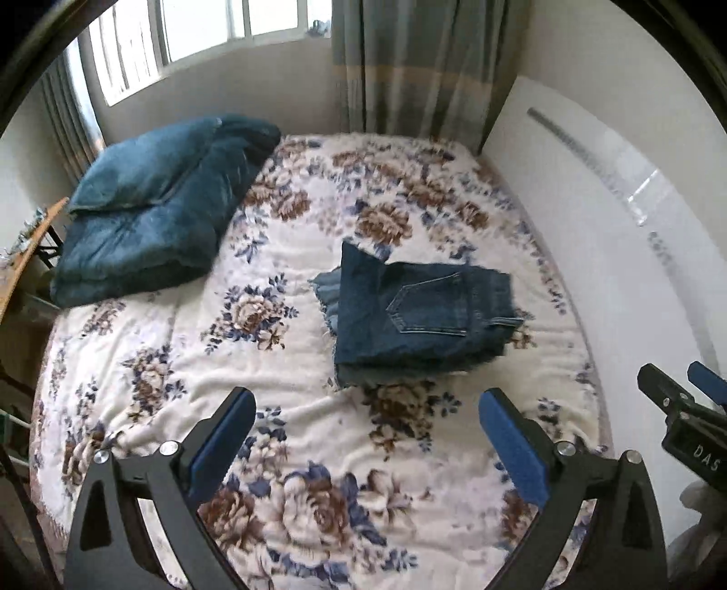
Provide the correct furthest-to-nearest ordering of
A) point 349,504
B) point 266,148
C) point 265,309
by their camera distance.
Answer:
point 266,148 → point 265,309 → point 349,504

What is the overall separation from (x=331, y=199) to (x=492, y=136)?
2.916 feet

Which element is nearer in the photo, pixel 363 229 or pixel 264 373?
pixel 264 373

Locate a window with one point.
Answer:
[204, 36]

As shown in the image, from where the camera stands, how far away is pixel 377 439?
467mm

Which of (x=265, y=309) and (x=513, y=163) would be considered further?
(x=513, y=163)

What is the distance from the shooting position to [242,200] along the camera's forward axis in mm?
801

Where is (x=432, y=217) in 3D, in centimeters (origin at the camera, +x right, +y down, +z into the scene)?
(19.4, -26.7, 77.3)

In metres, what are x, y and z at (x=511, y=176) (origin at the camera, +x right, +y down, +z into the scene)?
(0.599, -0.542, 0.947)

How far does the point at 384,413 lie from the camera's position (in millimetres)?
493

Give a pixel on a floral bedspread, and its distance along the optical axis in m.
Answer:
[282,408], 0.490 m

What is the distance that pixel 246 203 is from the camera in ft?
2.604

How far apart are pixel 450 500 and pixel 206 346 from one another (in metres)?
0.588

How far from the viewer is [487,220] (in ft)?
2.613

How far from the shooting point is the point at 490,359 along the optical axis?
41.2 centimetres

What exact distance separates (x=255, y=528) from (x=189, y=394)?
0.989 ft

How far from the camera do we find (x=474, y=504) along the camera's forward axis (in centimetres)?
39.4

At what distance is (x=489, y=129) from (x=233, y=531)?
171.8 centimetres

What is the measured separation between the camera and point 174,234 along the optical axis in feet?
1.839
